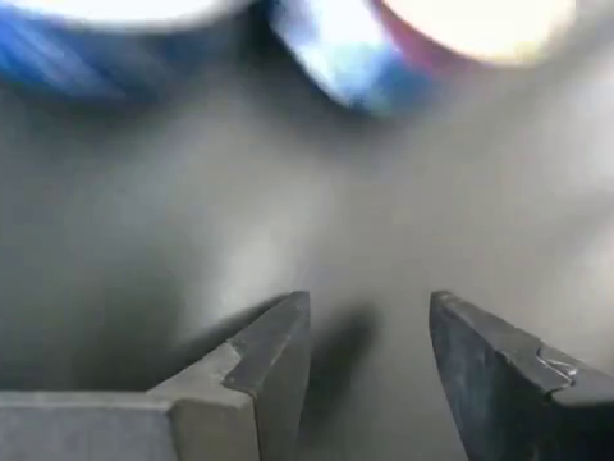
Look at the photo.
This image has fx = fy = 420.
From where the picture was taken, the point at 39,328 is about 9.2 centimeters away.
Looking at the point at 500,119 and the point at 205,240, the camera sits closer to the point at 205,240.
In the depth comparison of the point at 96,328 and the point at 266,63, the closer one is the point at 96,328.
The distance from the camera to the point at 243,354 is 7.0 centimeters.
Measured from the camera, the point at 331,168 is 12.4 centimeters away.
